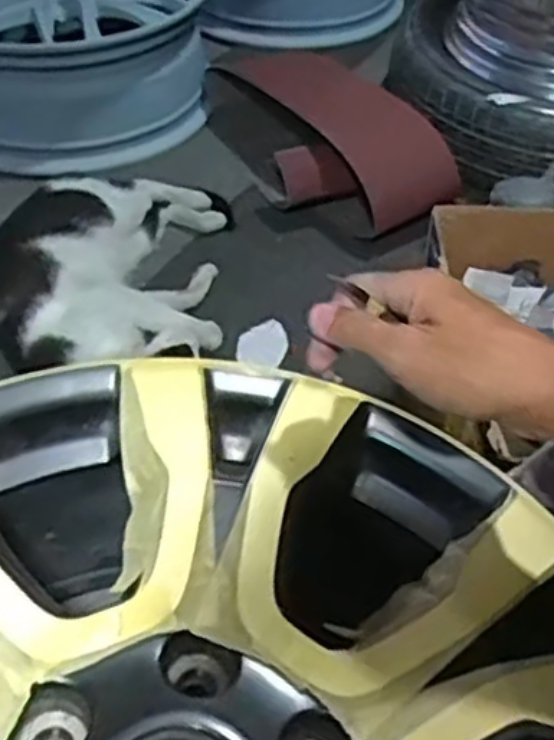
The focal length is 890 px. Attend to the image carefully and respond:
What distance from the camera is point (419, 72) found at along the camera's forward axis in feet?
4.23

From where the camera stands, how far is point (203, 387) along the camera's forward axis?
534 mm

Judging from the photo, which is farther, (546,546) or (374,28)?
(374,28)

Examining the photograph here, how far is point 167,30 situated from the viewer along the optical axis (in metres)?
1.30

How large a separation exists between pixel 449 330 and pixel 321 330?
0.08 m

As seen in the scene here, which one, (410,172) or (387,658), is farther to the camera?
(410,172)

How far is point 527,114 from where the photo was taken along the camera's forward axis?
3.953ft

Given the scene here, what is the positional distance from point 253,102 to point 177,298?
48.6 cm

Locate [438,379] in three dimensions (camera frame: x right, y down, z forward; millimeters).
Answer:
(75, 4, 413)

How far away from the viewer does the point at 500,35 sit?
1.25 metres

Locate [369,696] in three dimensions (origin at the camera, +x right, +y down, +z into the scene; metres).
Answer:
(0.045, 0.152, 0.439)

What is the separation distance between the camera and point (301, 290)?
1156 mm

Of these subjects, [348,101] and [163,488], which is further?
[348,101]

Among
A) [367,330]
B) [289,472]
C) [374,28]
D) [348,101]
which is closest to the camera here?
[367,330]

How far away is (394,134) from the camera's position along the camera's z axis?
1.27 meters

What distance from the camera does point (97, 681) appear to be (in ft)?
1.45

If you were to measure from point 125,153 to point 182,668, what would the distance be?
1102mm

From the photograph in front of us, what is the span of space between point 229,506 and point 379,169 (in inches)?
36.60

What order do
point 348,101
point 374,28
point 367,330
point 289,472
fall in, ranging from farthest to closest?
point 374,28
point 348,101
point 289,472
point 367,330

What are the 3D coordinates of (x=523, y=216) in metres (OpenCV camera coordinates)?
(0.291, -0.180, 1.016)

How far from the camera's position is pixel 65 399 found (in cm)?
53.6

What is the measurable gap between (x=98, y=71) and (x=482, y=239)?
2.107 ft

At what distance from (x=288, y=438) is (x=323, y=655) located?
0.380 feet
